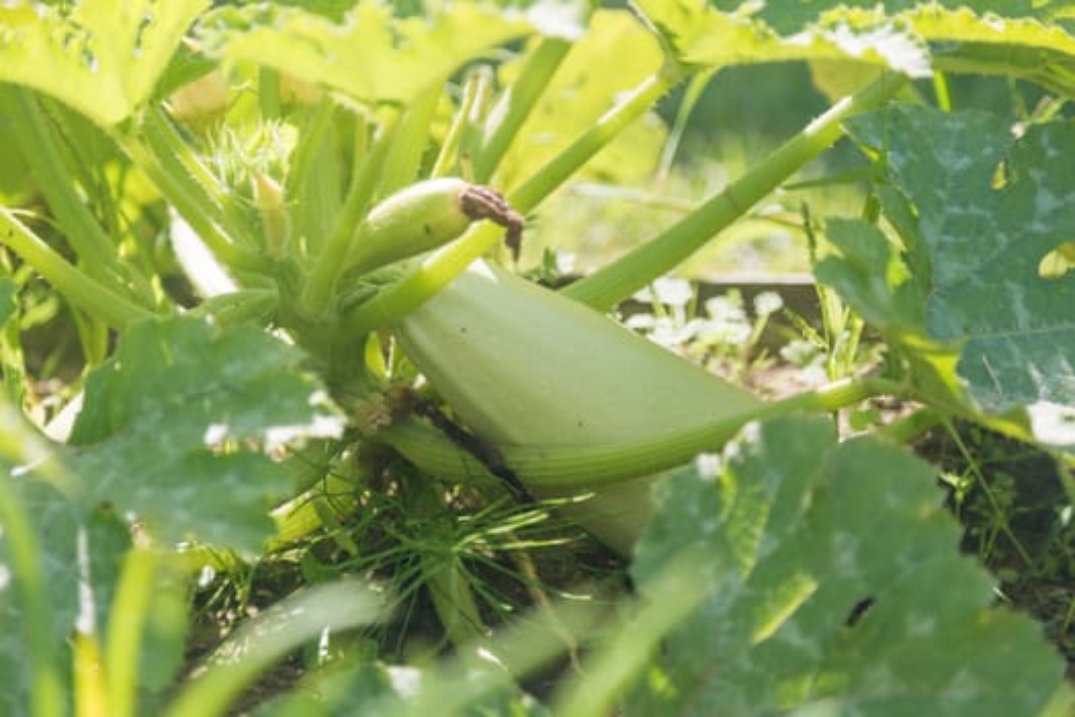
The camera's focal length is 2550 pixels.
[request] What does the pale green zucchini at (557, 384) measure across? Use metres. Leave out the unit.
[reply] 0.11
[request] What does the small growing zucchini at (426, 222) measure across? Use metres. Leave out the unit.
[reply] 0.04
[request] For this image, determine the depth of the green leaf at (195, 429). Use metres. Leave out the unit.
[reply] 1.31
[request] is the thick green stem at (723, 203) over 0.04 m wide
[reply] No.
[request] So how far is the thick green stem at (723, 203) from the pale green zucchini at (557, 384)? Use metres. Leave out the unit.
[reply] 0.16
